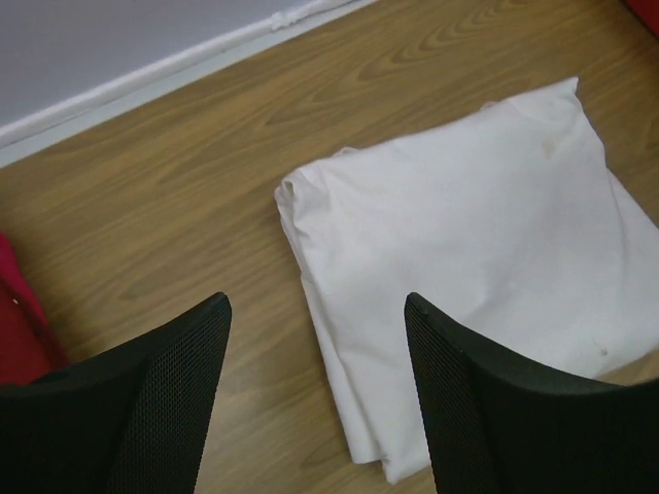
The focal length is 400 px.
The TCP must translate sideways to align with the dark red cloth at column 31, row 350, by 17.2 centimeters left.
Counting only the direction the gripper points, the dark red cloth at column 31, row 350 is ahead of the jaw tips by 2.5 centimeters.
